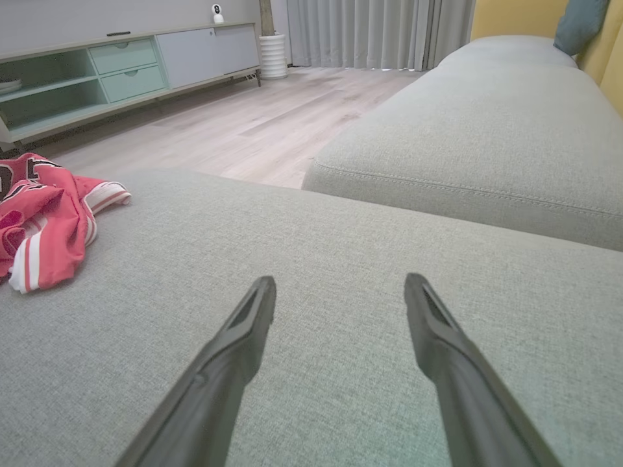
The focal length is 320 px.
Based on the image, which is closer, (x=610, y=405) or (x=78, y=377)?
(x=610, y=405)

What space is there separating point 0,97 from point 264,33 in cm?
228.5

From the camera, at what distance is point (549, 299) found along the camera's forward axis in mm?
198

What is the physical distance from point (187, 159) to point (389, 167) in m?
1.357

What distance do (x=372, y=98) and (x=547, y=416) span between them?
8.316ft

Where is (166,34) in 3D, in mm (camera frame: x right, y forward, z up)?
(-939, 2220, 1296)

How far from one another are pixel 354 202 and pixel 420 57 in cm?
350.8

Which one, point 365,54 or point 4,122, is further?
point 365,54

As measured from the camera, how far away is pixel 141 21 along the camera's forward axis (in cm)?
243.8

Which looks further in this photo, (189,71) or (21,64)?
(189,71)

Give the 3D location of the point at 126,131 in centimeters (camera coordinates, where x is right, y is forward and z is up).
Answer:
(-117.5, 216.7, 64.5)

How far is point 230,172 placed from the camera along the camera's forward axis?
4.739 ft

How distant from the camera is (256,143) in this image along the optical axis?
1.753 m

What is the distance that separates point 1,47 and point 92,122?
659 millimetres

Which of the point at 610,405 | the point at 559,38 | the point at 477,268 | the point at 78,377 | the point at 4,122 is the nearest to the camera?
the point at 610,405

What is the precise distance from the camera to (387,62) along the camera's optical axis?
11.350ft

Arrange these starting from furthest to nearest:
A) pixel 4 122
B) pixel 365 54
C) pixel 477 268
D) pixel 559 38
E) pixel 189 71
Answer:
pixel 365 54
pixel 189 71
pixel 4 122
pixel 559 38
pixel 477 268

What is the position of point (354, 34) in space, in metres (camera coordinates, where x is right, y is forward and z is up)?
(0.462, 3.506, 2.110)

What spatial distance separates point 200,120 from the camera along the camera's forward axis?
7.310ft

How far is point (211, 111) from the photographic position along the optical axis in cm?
242.3

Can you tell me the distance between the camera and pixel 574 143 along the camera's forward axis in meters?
0.478

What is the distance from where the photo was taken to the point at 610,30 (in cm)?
105.5

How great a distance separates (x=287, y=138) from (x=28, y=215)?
5.017 ft
